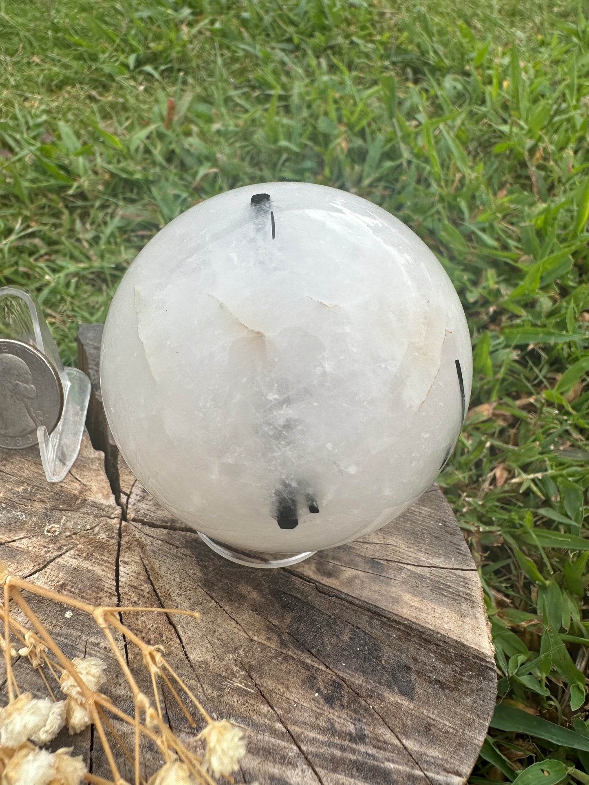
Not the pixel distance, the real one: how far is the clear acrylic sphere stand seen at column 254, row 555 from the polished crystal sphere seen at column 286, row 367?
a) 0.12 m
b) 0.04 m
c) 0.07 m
c
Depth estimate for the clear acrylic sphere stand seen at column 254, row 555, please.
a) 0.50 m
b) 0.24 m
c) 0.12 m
b
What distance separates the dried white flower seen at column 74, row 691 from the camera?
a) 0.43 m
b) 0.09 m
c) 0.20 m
c
